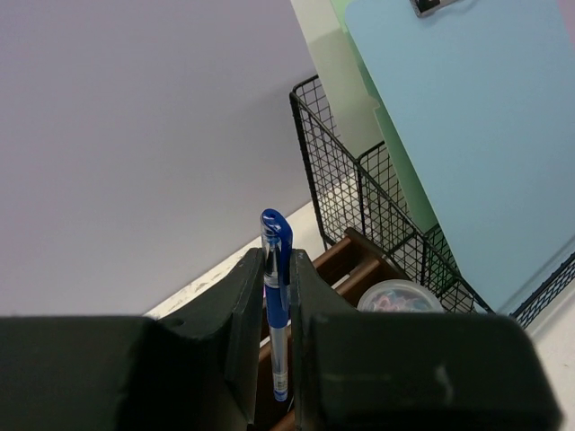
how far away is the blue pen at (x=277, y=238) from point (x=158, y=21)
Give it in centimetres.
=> About 29.3 centimetres
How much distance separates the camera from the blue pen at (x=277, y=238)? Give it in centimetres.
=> About 13.6 centimetres
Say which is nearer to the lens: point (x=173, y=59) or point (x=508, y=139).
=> Point (x=508, y=139)
